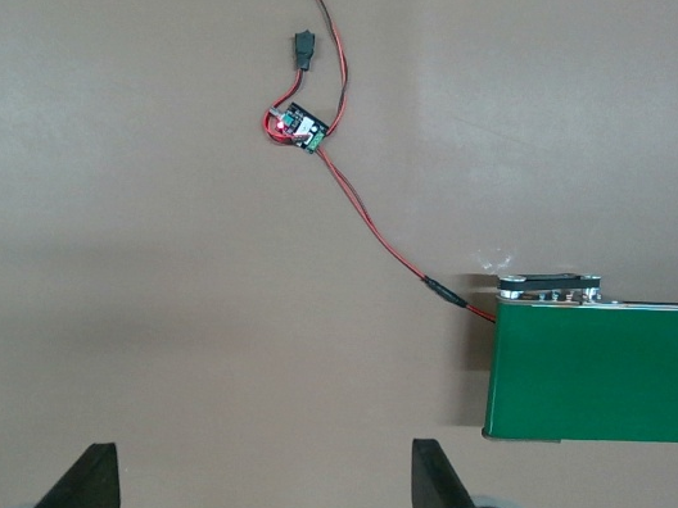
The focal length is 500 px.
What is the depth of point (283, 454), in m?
0.61
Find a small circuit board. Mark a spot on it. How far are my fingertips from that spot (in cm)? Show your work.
Where the fingertips would meet: at (268, 452), depth ≈ 16.4 cm
Small circuit board: at (297, 123), depth ≈ 53.6 cm
Forward = object depth - fingertip depth = 53.6 - 16.4 = 37.2 cm
Right of the fingertips ≈ 0.8 cm
Down from the fingertips ≈ -21.4 cm
Straight-line distance = √(forward² + right² + down²) = √(37.2² + 0.8² + (-21.4)²) = 42.9 cm
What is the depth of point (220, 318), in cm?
58.5
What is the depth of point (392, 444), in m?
0.61
